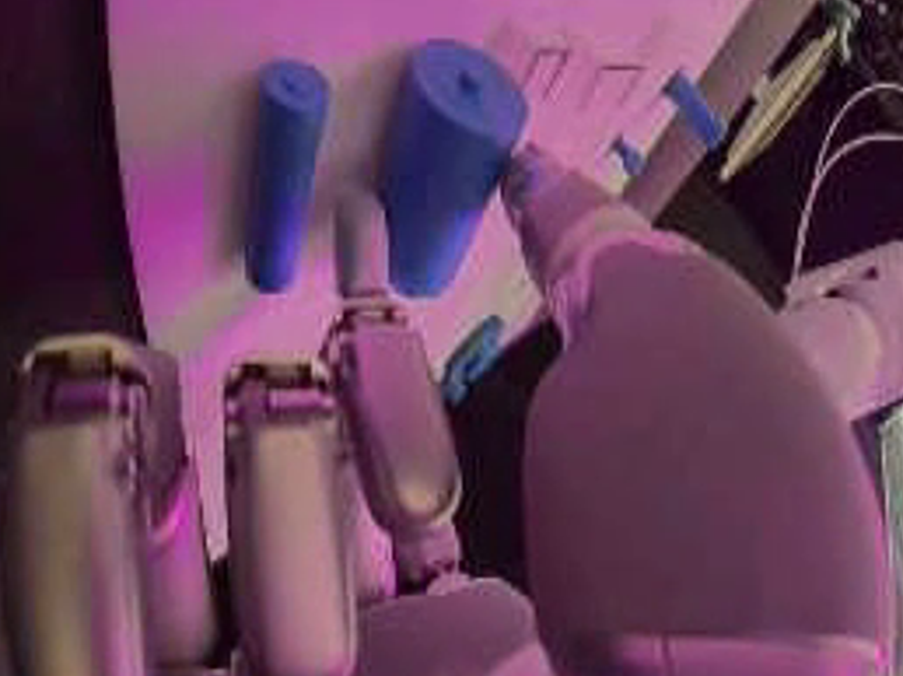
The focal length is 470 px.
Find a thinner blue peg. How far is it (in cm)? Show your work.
Location: (285, 166)
Opposite edges: (272, 293), (296, 59)
Size in the image = √((296 − 272)² + (293 − 59)²) = 235 px
Actual size ≈ 4.9 cm
Distance = focal length × actual size / size in the image = 470 × 4.9 / 235 = 9.8 cm
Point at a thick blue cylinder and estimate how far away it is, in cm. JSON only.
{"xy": [449, 152], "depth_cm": 12.0}
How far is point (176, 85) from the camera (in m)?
0.077
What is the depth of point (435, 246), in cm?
14.4
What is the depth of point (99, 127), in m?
0.072
